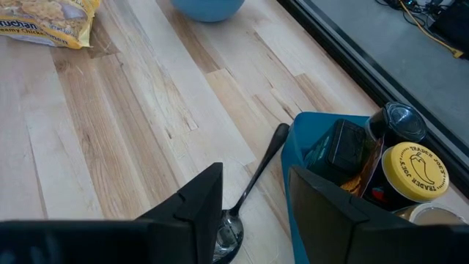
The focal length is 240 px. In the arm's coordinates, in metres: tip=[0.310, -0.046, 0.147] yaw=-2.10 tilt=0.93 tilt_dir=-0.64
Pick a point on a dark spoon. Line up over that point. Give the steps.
Dark spoon: pixel (261, 165)
Where the gripper would land: (223, 230)
Gap right in the picture ≈ 0.045 m
Gap up in the picture ≈ 0.079 m
Picture right, in the arm's axes = (cos(yaw), sin(yaw)) = (cos(-2.10), sin(-2.10)) = (-0.505, -0.863)
Picture up, in the arm's axes = (-sin(yaw), cos(yaw)) = (0.863, -0.505)
Move = gap right · picture right + gap up · picture up = 0.045 · (-0.505, -0.863) + 0.079 · (0.863, -0.505) = (0.045, -0.079) m
Target = tip + move = (0.310, -0.046) + (0.045, -0.079) = (0.355, -0.125) m
Distance to move = √(0.045² + (-0.079)²) = 0.091 m
Already lined up (within 0.02 m)? 0.091 ≥ 0.02, so no
